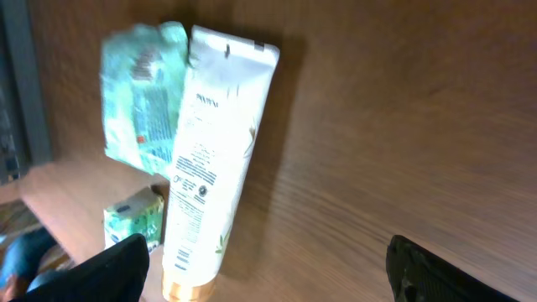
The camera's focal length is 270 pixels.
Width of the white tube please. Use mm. 53 mm
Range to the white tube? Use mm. 162 mm
